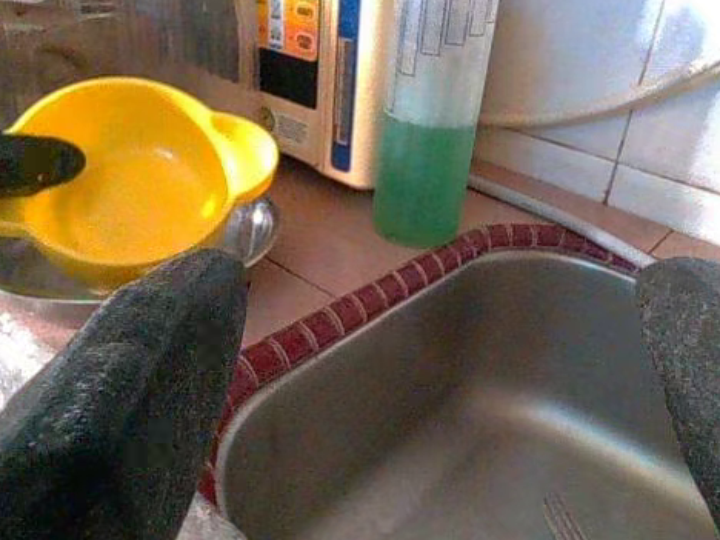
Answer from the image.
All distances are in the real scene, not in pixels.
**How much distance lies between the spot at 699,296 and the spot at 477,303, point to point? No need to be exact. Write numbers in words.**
Thirty-five centimetres

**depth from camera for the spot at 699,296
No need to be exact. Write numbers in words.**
Eight centimetres

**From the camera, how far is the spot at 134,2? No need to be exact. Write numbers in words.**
Forty centimetres

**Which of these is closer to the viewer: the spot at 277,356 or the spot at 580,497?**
The spot at 277,356

